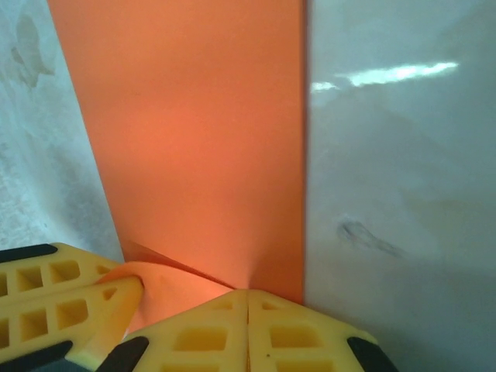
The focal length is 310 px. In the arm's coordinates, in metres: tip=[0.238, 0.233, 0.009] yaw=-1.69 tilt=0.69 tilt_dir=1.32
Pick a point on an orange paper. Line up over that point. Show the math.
Orange paper: at (190, 85)
Going straight down, the gripper lands at: (255, 300)
Error right in the image ~ -0.019 m
Error up in the image ~ 0.063 m
Image right, in the arm's axes = (cos(yaw), sin(yaw)) = (cos(-1.69), sin(-1.69)) = (-0.119, -0.993)
Image up, in the arm's axes = (-sin(yaw), cos(yaw)) = (0.993, -0.119)
Move = error right * image right + error up * image up = -0.019 * (-0.119, -0.993) + 0.063 * (0.993, -0.119) = (0.065, 0.011) m
Target = tip + move = (0.238, 0.233) + (0.065, 0.011) = (0.303, 0.244) m
Length of the move = sqrt(0.065**2 + 0.011**2) = 0.066 m
Lined up already (within 0.02 m)? 0.066 >= 0.02, so no
